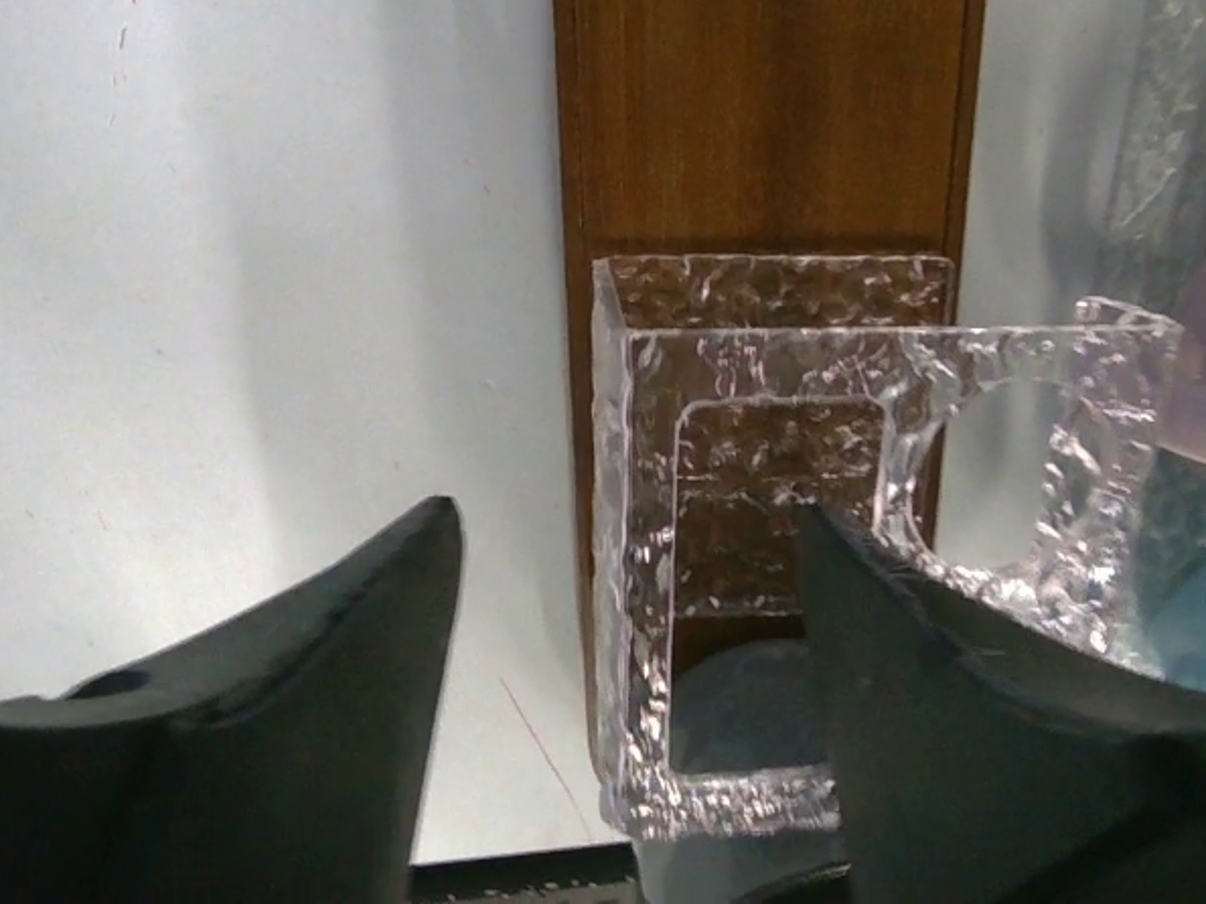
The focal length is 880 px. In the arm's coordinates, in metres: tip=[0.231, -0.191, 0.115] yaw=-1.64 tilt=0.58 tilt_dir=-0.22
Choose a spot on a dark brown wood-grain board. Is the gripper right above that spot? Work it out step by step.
Dark brown wood-grain board: at (763, 114)
Going straight down, the gripper lands at: (627, 529)
Offset right in the image ~ 0.039 m
Offset up in the image ~ 0.070 m
Image right, in the arm's axes = (cos(yaw), sin(yaw)) = (cos(-1.64), sin(-1.64)) = (-0.069, -0.998)
Image up, in the arm's axes = (-sin(yaw), cos(yaw)) = (0.998, -0.069)
Move = offset right * image right + offset up * image up = 0.039 * (-0.069, -0.998) + 0.070 * (0.998, -0.069) = (0.067, -0.044) m
Target = tip + move = (0.231, -0.191) + (0.067, -0.044) = (0.298, -0.235) m
Distance to move = sqrt(0.067**2 + (-0.044)**2) = 0.080 m
Lined up (within 0.02 m)? 0.080 >= 0.02, so no
